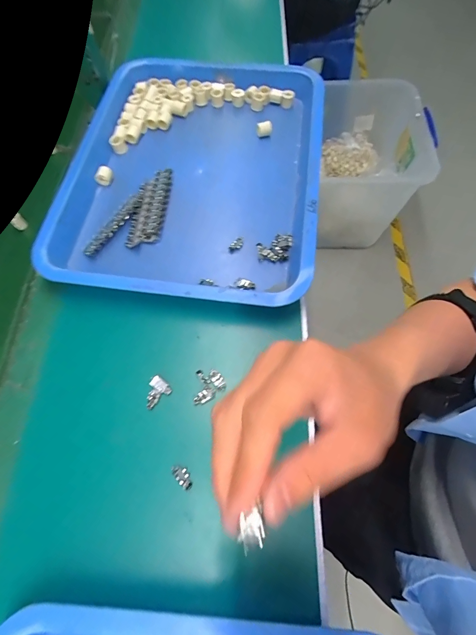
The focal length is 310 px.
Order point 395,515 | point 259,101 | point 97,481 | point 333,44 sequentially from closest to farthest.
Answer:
point 97,481
point 395,515
point 259,101
point 333,44

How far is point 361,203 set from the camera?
1.034 metres

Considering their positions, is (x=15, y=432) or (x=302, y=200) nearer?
(x=15, y=432)

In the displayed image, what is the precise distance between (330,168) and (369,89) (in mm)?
276

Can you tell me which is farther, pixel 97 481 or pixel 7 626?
pixel 97 481

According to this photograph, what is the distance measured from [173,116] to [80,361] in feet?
1.355

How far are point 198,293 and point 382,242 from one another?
1169 mm

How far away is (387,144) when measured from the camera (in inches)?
49.54

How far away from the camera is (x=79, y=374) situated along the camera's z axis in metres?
0.360

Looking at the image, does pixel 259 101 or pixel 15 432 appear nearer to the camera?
pixel 15 432

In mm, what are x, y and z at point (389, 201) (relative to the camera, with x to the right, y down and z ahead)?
(498, -380, 1014)

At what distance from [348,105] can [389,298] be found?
796 millimetres

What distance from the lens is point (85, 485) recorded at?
316 millimetres

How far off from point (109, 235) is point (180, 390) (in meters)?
0.224

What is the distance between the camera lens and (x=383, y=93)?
1097 mm

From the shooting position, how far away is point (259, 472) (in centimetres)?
14.0

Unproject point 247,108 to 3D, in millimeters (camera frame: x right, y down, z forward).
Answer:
(16, -354, 521)

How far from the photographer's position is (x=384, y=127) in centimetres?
120.8

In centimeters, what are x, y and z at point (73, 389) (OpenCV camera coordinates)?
(-18.9, 8.3, 35.3)

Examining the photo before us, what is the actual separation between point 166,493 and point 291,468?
0.236 m

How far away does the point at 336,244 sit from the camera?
4.262 feet

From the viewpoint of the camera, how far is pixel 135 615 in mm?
242

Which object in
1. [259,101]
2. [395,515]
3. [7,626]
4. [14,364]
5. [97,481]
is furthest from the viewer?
[259,101]
